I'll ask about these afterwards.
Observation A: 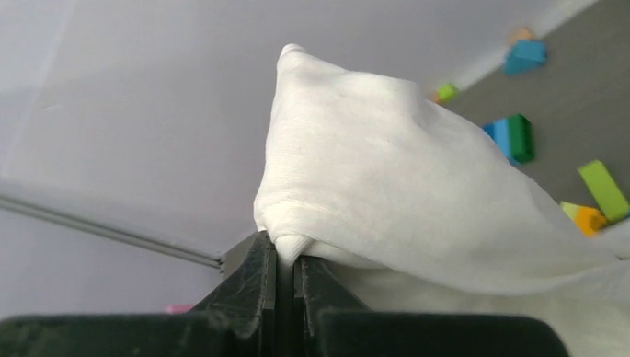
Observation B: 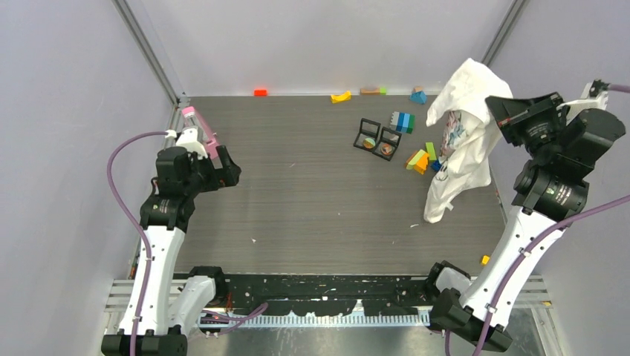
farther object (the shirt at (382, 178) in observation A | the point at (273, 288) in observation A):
the shirt at (382, 178) in observation A
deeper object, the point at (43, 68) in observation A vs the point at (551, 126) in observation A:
the point at (43, 68) in observation A
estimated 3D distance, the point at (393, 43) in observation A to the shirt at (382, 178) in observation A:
59.1 cm
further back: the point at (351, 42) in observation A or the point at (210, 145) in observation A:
the point at (210, 145) in observation A
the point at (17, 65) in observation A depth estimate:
65.6 cm
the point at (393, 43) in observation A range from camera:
67.4 cm
